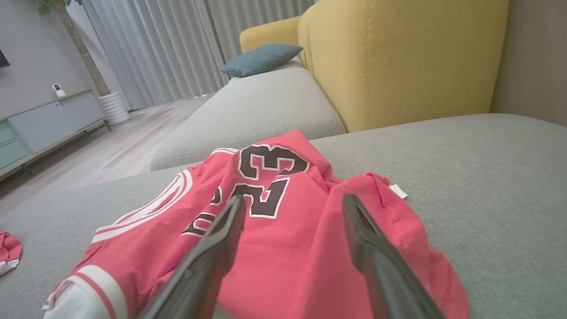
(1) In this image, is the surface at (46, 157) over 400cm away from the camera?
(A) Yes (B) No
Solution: (B) No
